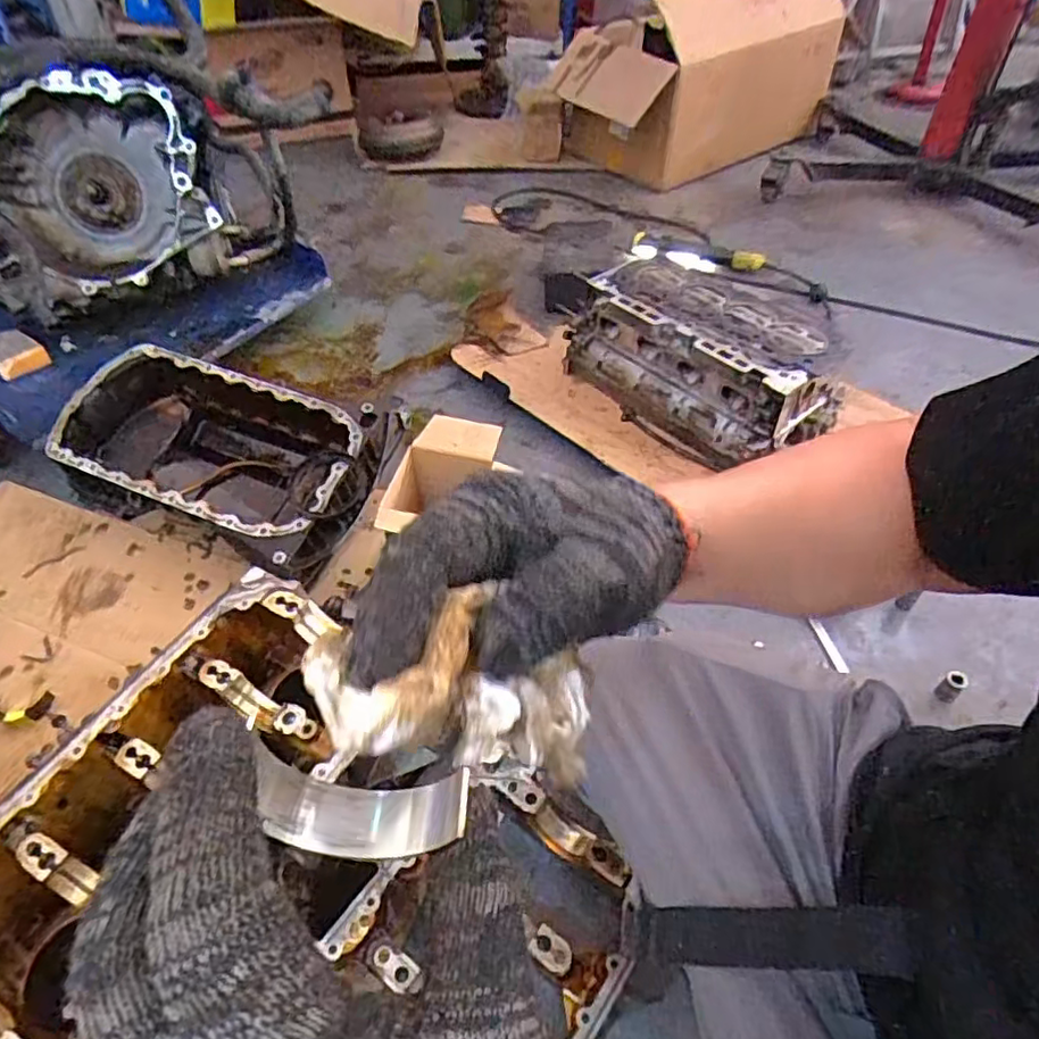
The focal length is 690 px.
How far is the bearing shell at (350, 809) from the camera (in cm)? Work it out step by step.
Endpoints: (257, 793), (465, 823)
Real size ≈ 6.1 cm
Size in the image = √((465 - 257)² + (823 - 793)²) = 210 px
Distance = focal length × real size / size in the image = 690 × 6.1 / 210 = 20.0 cm
